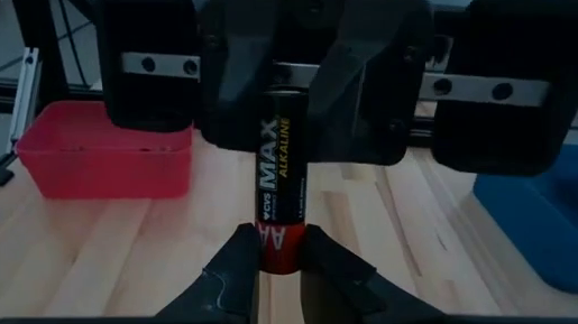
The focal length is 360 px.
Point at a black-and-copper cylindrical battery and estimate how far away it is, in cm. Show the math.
Pixel: (283, 150)
Endpoints: (280, 274), (282, 89)
Span in the image = √((282 - 280)² + (274 - 89)²) = 185 px
True span ≈ 4.7 cm
Depth = focal length × true span / span in the image = 360 × 4.7 / 185 = 9.1 cm
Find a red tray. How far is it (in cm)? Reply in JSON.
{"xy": [91, 159], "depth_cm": 37.5}
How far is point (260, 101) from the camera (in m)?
0.090
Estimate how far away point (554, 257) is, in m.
0.335
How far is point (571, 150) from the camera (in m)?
0.439
